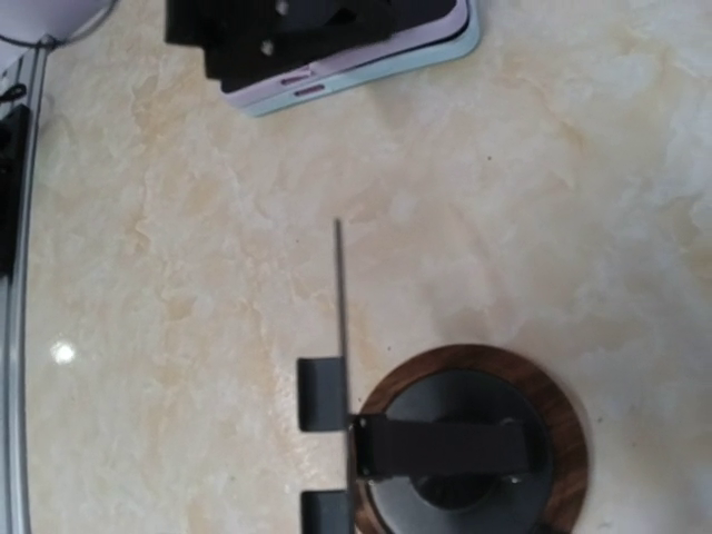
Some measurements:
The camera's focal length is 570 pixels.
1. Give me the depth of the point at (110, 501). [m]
0.276
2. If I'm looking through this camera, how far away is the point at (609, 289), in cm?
20.8
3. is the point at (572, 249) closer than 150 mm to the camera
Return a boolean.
False
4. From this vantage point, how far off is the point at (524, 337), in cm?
21.7
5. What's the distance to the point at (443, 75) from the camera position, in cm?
28.6
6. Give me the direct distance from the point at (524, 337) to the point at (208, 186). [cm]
20.7
